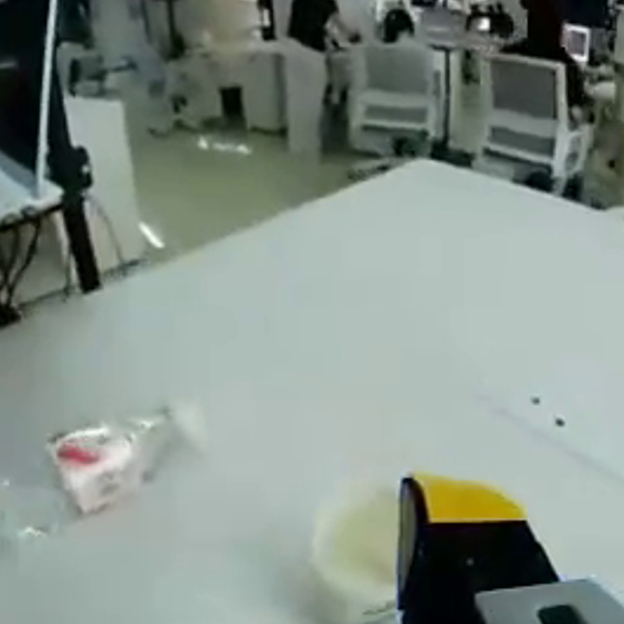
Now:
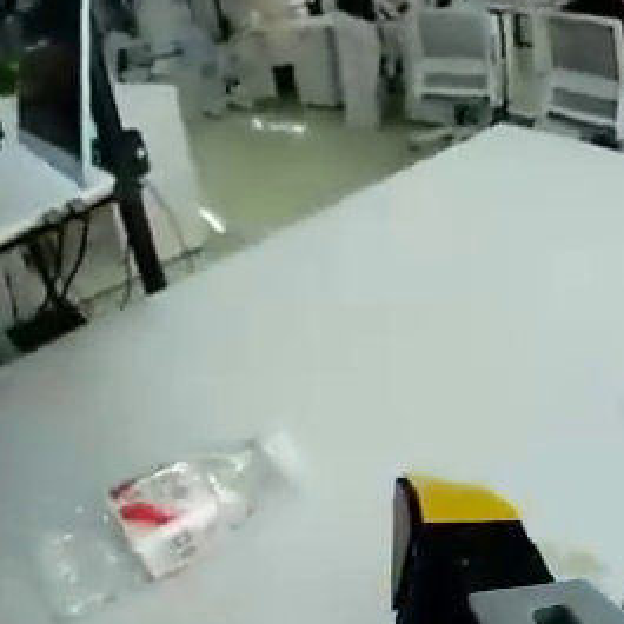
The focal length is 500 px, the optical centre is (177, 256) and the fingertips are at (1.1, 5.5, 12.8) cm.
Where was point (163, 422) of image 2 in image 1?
[97, 396]
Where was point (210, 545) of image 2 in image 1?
[128, 486]
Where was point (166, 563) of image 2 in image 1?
[92, 499]
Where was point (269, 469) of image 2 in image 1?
[179, 435]
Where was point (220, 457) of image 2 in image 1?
[138, 422]
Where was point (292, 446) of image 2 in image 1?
[200, 419]
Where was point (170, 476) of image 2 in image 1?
[98, 435]
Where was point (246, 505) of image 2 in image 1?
[155, 457]
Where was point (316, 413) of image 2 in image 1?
[223, 395]
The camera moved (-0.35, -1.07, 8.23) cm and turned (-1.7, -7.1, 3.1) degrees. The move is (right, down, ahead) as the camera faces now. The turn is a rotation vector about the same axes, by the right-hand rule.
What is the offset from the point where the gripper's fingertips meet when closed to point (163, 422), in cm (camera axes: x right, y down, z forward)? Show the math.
In image 1: (97, 396)
Lens distortion: small
Without the rotation = (97, 396) rotated by (1.7, 7.1, -3.1) degrees = (167, 381)
Parallax in y = 381 − 422 = -41 px
Pixels from centre = 381 − 256 = 125 px
Depth = (focal length × move down − pixels from centre × move ahead) ÷ parallax = (500 × (-1.07) − 125 × 8.23) ÷ (-41) = (-535 − 1028.75) ÷ (-41) = -1563.75 ÷ (-41) = 38.1 cm
Right of the camera ≈ -1.1 cm
Down from the camera ≈ 13.1 cm
From the fingertips = (right, down, depth) − fingertips = (-1.1, 13.1, 38.1) − (1.1, 5.5, 12.8) = (-2.2, 7.6, 25.3) cm
Between the fingers? no
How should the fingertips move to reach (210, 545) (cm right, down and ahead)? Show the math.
In image 1: (128, 486)
Lens distortion: too large to triangulate
Depth by eye ≈ 25.0 cm
Right of the camera ≈ 1.9 cm
Down from the camera ≈ 16.4 cm
From the fingertips = (right, down, depth) − fingertips = (1.9, 16.4, 25.0) − (1.1, 5.5, 12.8) = (0.8, 10.9, 12.2) cm
Between the fingers? no
